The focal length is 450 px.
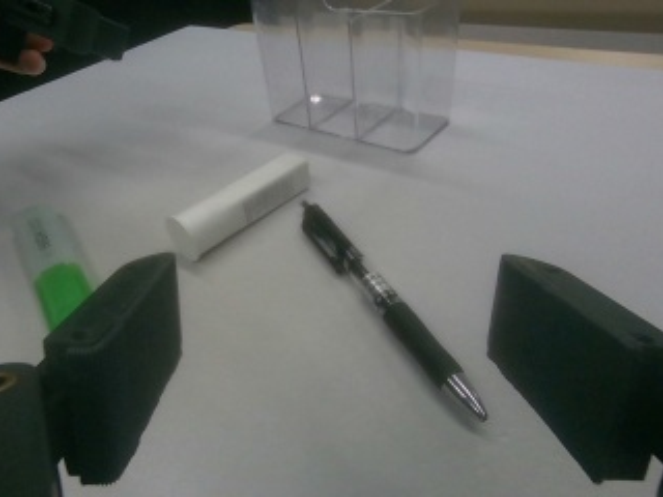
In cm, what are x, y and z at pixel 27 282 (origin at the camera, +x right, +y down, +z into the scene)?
(-16.6, 1.9, 23.3)

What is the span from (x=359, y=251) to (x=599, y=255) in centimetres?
10.9

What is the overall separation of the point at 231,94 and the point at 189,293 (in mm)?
259

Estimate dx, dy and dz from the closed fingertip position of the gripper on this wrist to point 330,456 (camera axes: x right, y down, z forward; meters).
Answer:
(0.000, 0.064, 0.040)

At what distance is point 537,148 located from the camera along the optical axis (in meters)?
0.294

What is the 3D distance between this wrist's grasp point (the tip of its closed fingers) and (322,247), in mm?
116

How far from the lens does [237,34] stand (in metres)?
0.566

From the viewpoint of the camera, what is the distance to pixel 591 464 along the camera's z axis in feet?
0.252

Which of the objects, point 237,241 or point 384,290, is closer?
point 384,290

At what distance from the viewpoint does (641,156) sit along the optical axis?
0.276m

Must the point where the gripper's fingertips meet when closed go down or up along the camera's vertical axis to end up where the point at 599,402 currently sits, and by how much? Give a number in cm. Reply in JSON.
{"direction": "down", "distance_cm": 1.8}

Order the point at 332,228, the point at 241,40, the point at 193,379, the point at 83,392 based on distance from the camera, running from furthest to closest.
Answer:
the point at 241,40 → the point at 332,228 → the point at 193,379 → the point at 83,392

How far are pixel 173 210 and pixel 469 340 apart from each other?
188mm

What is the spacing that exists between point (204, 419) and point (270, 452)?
29mm

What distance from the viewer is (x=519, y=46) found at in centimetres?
50.2

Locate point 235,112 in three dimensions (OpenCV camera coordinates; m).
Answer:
(-0.083, -0.116, 0.381)

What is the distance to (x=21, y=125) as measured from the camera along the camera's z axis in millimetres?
404

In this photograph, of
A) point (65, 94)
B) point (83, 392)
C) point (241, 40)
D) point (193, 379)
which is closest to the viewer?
point (83, 392)

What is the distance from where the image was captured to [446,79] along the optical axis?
0.301 m

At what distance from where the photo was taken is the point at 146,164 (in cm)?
32.4

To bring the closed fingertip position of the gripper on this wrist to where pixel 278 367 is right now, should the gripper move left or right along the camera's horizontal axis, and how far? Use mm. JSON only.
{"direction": "left", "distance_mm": 21}

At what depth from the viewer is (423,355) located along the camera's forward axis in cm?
17.0

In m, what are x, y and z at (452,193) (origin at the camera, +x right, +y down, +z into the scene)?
(0.068, -0.031, 0.263)

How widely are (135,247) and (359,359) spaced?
147 mm

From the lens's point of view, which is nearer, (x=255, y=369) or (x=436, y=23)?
(x=255, y=369)

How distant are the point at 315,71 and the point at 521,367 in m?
0.259

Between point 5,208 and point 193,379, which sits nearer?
point 193,379
